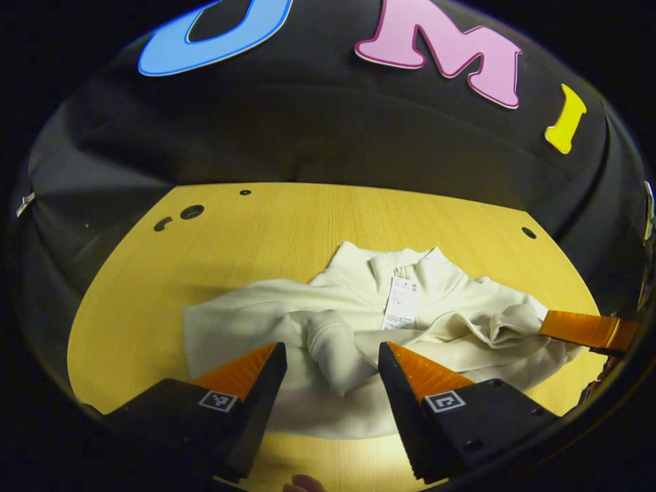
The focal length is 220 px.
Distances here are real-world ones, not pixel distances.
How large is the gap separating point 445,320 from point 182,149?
583 mm

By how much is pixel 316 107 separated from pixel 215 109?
0.618ft

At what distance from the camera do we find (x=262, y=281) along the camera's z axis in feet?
0.821

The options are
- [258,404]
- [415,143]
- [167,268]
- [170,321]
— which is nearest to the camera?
[258,404]

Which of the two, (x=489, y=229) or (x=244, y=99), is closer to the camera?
(x=244, y=99)

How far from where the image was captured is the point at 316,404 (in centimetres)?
13.4

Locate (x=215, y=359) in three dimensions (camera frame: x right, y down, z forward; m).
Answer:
(-0.113, 0.127, 0.170)

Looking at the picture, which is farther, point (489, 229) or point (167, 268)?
point (489, 229)

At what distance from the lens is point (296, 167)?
0.451m

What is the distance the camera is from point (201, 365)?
162mm

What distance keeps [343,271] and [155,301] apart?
0.887 ft

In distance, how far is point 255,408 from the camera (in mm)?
63

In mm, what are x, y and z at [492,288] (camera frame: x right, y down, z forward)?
(252, 73, 261)

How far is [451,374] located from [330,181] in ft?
1.570

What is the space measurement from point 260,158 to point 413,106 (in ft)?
1.079

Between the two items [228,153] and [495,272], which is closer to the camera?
[495,272]

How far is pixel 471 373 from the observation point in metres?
0.146

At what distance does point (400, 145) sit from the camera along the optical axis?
365mm

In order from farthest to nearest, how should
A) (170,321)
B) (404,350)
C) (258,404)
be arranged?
(170,321) → (404,350) → (258,404)

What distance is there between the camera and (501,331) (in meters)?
0.143

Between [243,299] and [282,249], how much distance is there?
11.6 cm

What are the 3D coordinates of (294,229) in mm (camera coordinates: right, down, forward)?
(-56, -32, 364)

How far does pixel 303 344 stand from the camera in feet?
0.554
